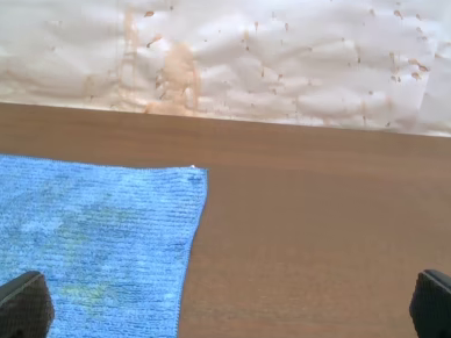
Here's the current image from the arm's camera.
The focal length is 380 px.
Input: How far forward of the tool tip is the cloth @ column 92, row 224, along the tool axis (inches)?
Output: 8.9 in forward.
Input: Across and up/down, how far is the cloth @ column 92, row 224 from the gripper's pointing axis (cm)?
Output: Go 14.5 cm to the left and 15.3 cm down.
